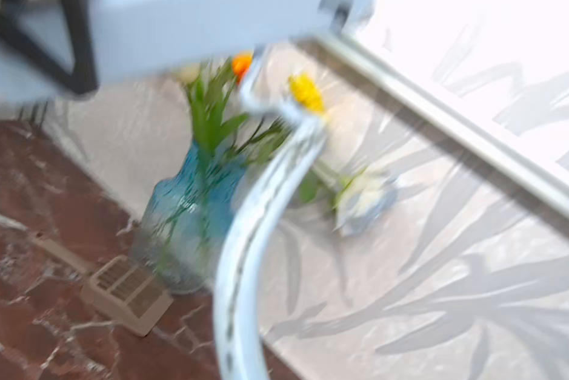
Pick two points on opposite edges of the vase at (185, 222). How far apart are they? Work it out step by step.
Actual span ≈ 18.4 cm
Edges: (165, 284), (208, 155)
Span in pixels = √((208 - 165)² + (284 - 155)²) = 136 px
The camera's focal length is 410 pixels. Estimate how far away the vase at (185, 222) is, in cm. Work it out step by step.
Distance = focal length · actual span / span in pixels = 410 · 18.4 / 136 = 55.5 cm
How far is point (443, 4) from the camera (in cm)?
46.6
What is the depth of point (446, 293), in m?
0.527
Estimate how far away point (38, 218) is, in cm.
56.9
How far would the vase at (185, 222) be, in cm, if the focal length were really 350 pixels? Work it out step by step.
Distance = focal length · actual span / span in pixels = 350 · 18.4 / 136 = 47.4 cm
